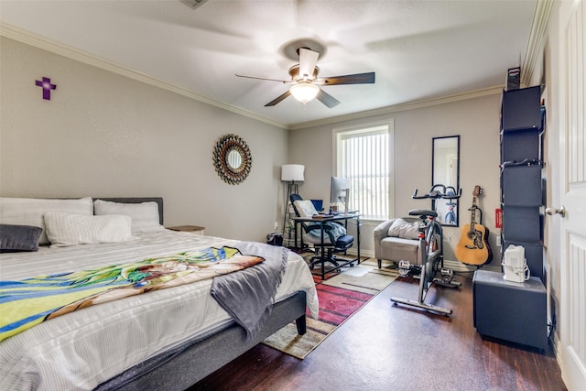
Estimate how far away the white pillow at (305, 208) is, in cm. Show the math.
Edges: (300, 200), (310, 218)
Physical span ≈ 29.5 cm
Apparent span = sqrt((310 - 300)^2 + (218 - 200)^2) = 21 px
Focal length ≈ 270 px
Depth = focal length * physical span / apparent span = 270 * 29.5 / 21 = 379.3 cm
